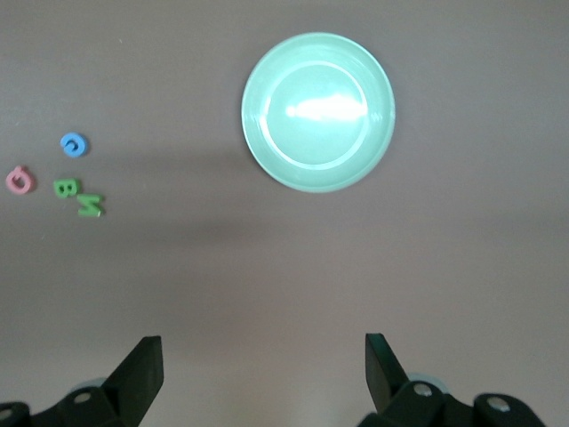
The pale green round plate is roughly 7.8 in across.
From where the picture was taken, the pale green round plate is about 18.0 in away.
